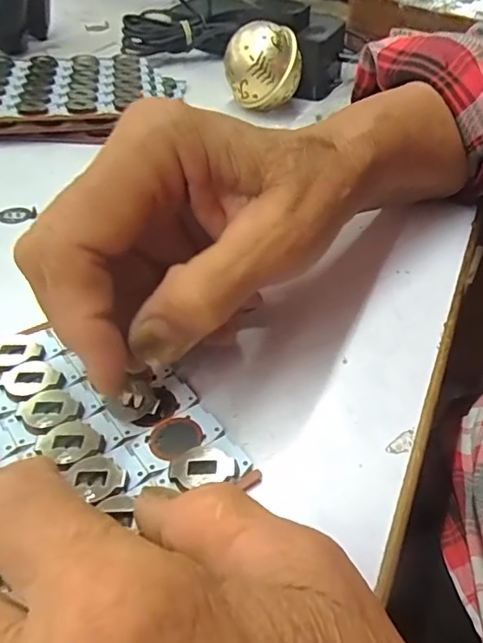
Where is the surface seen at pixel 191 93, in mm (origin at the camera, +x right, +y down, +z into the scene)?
(-35, -180, 443)

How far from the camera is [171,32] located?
1.582 ft

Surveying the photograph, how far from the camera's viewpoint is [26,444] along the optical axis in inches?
7.45

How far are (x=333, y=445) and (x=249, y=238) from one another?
8.0 centimetres

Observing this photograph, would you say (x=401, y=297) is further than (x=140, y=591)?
Yes

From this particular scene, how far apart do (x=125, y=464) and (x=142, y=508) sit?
0.034 metres

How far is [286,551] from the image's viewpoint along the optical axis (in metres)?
0.119

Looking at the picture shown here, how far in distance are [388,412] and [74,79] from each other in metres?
0.346

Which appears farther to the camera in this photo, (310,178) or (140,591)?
(310,178)

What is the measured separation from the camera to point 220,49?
0.502 metres

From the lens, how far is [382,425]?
0.191 metres

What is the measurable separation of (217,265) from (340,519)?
92mm

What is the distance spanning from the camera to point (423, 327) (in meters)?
0.232

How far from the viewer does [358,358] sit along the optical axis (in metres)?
0.217

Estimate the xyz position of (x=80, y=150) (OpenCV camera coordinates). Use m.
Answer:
(-0.102, -0.110, 0.371)

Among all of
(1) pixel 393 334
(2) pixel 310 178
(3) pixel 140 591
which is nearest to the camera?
(3) pixel 140 591

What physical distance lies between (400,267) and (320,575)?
0.617ft

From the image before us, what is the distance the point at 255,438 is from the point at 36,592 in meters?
0.098

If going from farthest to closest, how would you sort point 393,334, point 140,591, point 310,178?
1. point 393,334
2. point 310,178
3. point 140,591

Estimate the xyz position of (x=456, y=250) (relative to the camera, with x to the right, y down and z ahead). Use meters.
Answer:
(0.121, -0.038, 0.279)

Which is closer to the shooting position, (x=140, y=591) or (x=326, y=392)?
(x=140, y=591)

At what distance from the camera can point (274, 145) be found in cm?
18.4

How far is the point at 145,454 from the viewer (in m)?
0.184
